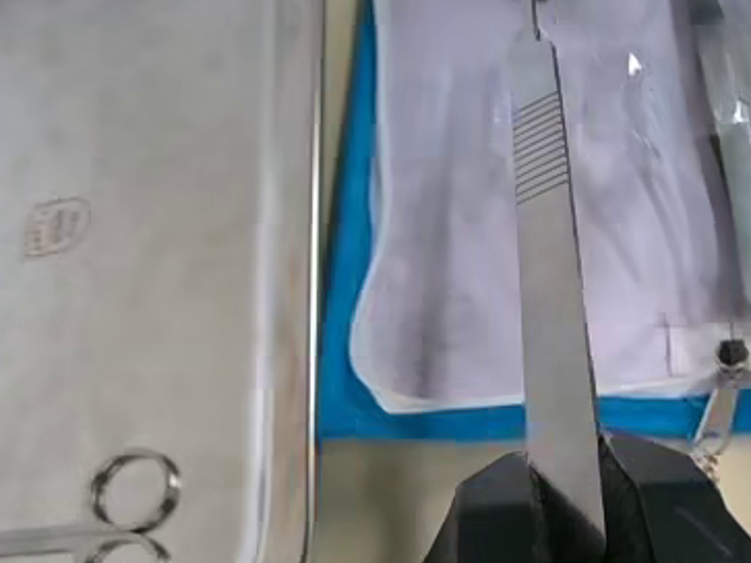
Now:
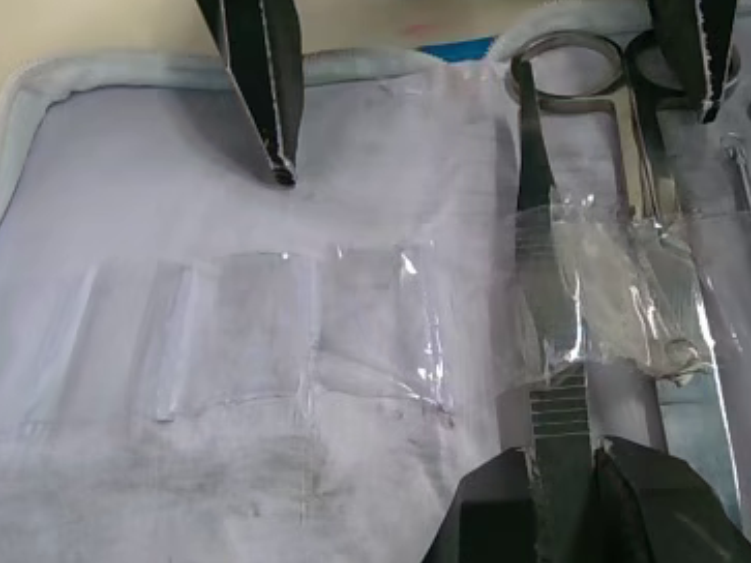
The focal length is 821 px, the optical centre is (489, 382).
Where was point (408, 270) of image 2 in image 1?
[635, 65]
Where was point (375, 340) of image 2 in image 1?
[615, 113]
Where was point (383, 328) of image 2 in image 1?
[620, 105]
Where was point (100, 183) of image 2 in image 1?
[440, 7]
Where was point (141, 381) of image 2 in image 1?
[485, 137]
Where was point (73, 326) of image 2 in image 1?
[442, 104]
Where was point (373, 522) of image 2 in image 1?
[616, 214]
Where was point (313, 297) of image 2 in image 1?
[578, 85]
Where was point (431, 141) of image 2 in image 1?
out of view
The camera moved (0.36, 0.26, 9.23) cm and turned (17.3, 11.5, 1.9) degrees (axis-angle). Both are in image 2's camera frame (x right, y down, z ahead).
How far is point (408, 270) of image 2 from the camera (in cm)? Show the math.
In image 1: (635, 65)
Lens distortion: small
Corrected for the turn = (635, 65) rotated by (-17.3, -11.5, -1.9) degrees = (458, 329)
Disparity in y = 329 - 270 = 59 px
Pixels from centre = 329 - 382 = -53 px
Depth = (focal length × move down - pixels from centre × move ahead) / disparity = (821 × 0.26 - (-53) × 9.23) / 59 = (213.46 - (-489.19)) / 59 = 702.65 / 59 = 11.9 cm
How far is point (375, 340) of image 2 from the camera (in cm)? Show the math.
In image 1: (615, 113)
Lens distortion: small
Corrected for the turn = (615, 113) rotated by (-17.3, -11.5, -1.9) degrees = (441, 371)
Disparity in x = 441 - 375 = 66 px
Pixels from centre = 441 - 489 = -48 px
Depth = (focal length × move right - pixels from centre × move ahead) / disparity = (821 × 0.36 - (-48) × 9.23) / 66 = (295.56 - (-443.04)) / 66 = 738.6 / 66 = 11.2 cm
